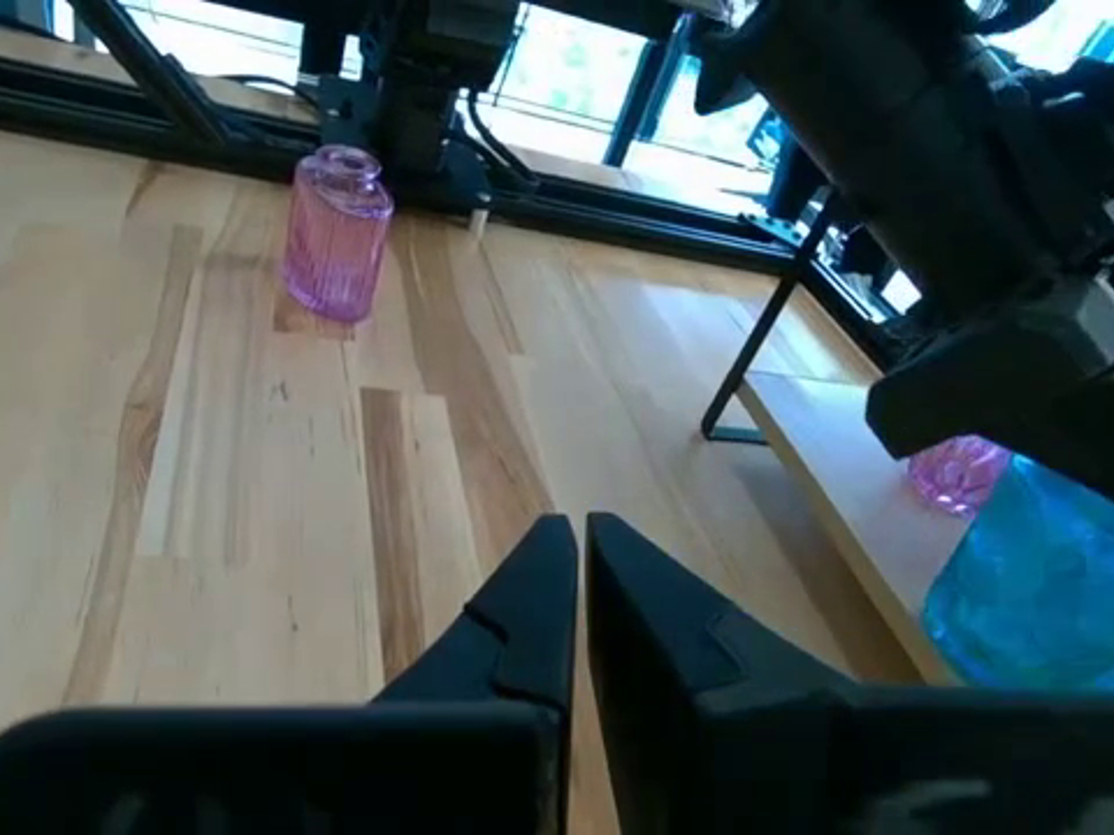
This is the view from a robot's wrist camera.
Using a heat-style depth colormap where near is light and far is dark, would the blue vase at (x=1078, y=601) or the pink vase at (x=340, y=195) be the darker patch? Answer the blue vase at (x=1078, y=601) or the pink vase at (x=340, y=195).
The pink vase.
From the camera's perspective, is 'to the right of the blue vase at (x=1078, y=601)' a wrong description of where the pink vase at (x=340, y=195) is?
Yes.
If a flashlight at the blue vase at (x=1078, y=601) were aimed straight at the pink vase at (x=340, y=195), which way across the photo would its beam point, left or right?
Left.
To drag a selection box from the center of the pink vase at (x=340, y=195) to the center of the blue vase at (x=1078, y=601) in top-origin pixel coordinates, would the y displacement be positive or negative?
Positive.
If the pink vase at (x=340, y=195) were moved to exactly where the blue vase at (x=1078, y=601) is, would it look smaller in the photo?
No.
